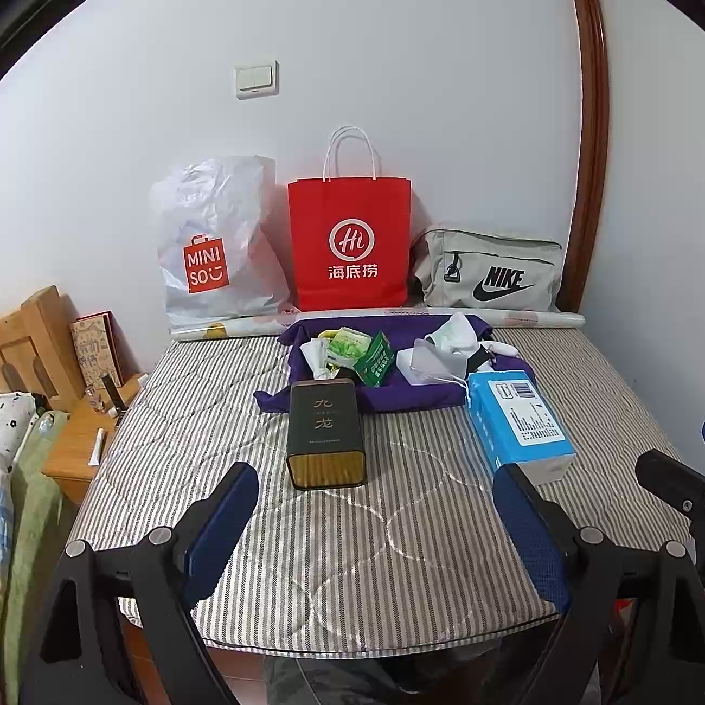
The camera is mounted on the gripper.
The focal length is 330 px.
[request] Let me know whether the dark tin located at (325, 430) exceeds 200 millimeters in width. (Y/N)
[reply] N
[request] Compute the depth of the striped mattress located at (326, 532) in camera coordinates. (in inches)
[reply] 12.3 inches.
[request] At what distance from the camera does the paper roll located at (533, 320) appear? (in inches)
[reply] It's roughly 25.5 inches from the lens.
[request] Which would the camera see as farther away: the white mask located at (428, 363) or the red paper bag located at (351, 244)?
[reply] I think the red paper bag.
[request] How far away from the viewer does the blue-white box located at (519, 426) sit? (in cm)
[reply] 35.3 centimeters or so.
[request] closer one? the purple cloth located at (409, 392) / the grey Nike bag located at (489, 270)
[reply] The purple cloth, it seems.
